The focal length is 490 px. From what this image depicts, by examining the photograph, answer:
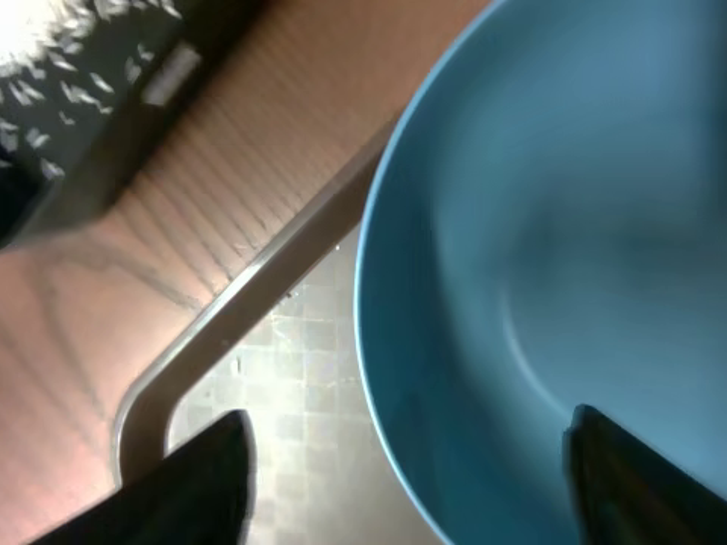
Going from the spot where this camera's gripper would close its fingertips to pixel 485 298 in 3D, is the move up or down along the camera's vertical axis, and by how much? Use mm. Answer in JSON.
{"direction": "up", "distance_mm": 25}

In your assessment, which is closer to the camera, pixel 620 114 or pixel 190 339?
pixel 620 114

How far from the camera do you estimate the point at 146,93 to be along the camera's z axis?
160 mm

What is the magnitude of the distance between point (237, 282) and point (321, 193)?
4.6cm

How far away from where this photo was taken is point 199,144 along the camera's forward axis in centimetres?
19.4

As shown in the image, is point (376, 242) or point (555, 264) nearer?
point (376, 242)

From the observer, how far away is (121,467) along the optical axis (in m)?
0.20

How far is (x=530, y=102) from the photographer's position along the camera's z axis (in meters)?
0.15

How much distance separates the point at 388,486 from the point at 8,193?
0.634ft

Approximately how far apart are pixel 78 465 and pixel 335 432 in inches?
4.71

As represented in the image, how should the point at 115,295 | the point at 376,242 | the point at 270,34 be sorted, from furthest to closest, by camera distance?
the point at 115,295 → the point at 270,34 → the point at 376,242

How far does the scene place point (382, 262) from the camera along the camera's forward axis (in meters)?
0.14

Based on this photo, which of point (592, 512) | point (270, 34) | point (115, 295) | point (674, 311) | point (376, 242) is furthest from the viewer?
point (115, 295)

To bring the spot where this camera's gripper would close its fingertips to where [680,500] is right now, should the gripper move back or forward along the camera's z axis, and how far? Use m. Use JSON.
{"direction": "back", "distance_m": 0.037}

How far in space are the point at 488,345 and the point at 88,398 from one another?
170 millimetres

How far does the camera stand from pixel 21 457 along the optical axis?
229mm

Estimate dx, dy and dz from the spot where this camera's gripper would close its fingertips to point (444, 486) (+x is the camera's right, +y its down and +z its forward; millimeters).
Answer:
(18, 31, 54)

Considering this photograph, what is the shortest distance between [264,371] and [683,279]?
15.8cm

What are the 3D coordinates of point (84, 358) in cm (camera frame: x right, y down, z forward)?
(-11.8, 3.6, 21.7)

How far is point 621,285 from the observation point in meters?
0.17

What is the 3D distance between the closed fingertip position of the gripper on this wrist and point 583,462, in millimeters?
34

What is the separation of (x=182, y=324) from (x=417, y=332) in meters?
0.10

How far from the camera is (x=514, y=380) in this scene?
0.579 feet

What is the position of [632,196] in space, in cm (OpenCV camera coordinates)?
(9.2, -2.6, 16.0)

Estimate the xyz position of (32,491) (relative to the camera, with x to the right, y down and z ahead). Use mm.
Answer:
(-147, 98, 231)

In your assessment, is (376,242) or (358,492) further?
(358,492)

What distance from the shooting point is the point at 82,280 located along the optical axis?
0.21 m
